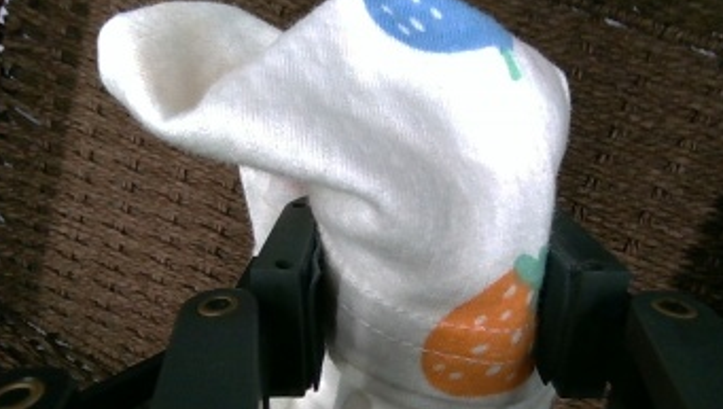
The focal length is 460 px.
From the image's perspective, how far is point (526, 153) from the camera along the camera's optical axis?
3.02 inches

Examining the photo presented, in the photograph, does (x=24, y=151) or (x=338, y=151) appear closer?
(x=338, y=151)

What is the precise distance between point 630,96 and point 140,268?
24.7 centimetres

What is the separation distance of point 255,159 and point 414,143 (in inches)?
1.06

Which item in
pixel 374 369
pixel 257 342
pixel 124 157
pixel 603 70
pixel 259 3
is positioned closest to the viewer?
pixel 257 342

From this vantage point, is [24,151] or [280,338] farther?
[24,151]

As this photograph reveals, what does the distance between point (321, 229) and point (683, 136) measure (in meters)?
0.166

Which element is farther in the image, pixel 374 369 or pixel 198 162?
pixel 198 162

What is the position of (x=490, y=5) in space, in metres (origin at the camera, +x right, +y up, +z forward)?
(0.053, 0.081, 0.188)

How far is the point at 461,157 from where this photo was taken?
0.253ft

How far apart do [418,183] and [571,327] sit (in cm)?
3.6

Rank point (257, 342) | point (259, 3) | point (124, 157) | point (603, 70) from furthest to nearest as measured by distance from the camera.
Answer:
point (124, 157), point (259, 3), point (603, 70), point (257, 342)

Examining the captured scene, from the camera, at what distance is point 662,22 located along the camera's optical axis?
0.558ft

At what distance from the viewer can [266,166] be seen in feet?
0.261

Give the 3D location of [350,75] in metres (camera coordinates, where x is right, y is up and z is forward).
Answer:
(-0.002, 0.022, 0.078)

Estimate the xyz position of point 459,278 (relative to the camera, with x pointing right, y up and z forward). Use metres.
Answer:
(0.017, -0.013, 0.079)

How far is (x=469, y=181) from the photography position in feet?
0.254

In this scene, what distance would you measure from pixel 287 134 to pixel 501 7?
14.6 centimetres

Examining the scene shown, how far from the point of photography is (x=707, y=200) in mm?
179

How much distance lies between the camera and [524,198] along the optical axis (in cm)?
7.8

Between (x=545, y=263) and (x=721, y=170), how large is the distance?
0.477 feet

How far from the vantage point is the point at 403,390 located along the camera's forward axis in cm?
8.5

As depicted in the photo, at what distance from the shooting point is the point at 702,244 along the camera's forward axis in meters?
0.182
